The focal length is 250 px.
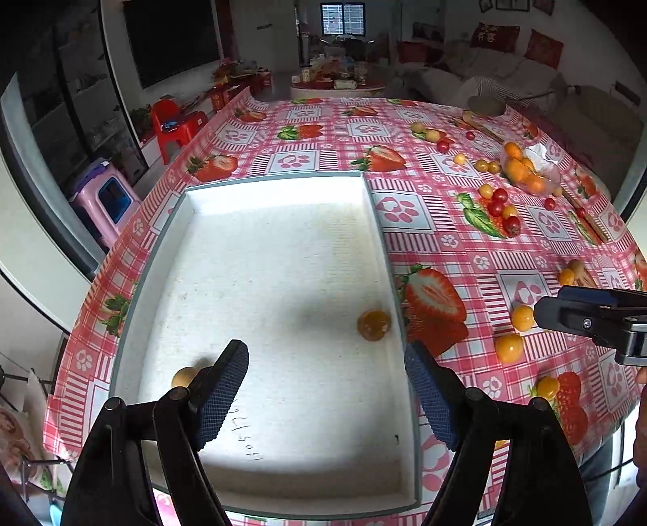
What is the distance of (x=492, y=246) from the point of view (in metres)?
0.23

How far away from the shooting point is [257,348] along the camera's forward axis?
0.17 meters

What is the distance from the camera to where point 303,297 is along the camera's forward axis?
0.20 m

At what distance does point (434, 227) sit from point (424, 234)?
0.058ft

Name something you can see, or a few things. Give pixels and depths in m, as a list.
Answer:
- bumpy white foam tray [279, 259]: 0.222 m
- round orange fruit [373, 325]: 0.165 m

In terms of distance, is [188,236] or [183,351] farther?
[188,236]

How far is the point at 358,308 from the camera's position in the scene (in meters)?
0.19

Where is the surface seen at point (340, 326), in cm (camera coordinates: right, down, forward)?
(1.1, 3.7, 18.3)

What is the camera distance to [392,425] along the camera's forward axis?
0.14 meters

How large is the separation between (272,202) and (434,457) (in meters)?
0.28

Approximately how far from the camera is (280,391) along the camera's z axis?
154 millimetres

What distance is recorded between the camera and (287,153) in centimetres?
35.5

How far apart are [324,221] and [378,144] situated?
0.21 m

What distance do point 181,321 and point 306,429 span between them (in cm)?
13.6

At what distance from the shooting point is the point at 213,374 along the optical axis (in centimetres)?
8.0

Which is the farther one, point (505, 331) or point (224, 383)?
point (505, 331)

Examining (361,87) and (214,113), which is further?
(214,113)

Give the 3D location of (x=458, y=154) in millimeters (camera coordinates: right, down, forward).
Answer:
(211, -194, 321)
